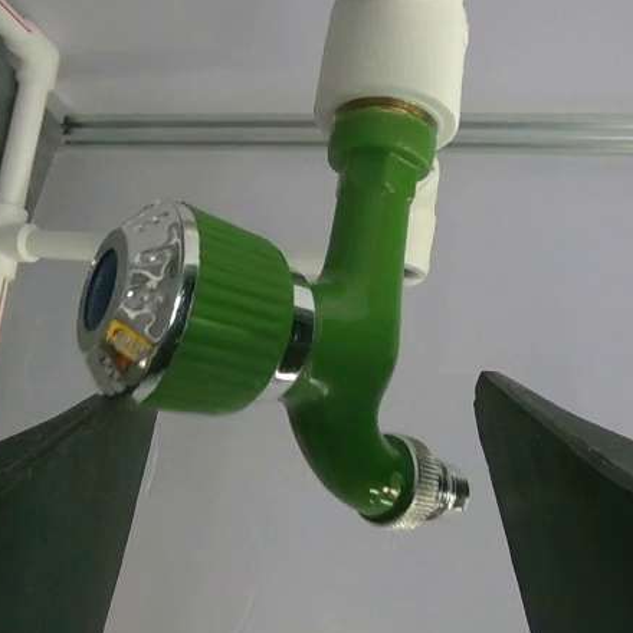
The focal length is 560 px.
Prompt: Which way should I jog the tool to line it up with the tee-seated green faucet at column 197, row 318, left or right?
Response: Left.

